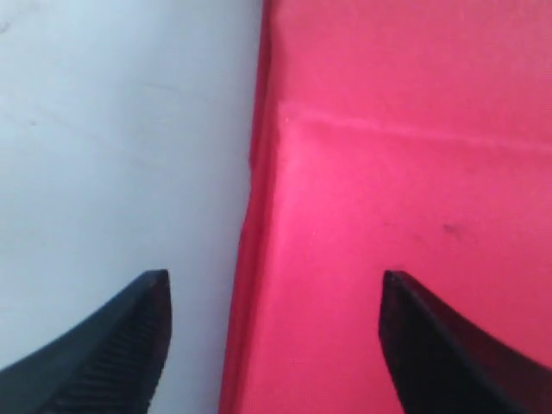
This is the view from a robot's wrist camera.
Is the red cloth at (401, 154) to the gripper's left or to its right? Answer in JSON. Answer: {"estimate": "right"}
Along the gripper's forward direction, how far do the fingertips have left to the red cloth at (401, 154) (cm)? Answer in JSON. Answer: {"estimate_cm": 7.0}
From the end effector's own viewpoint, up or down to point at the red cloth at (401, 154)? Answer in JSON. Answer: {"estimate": "up"}
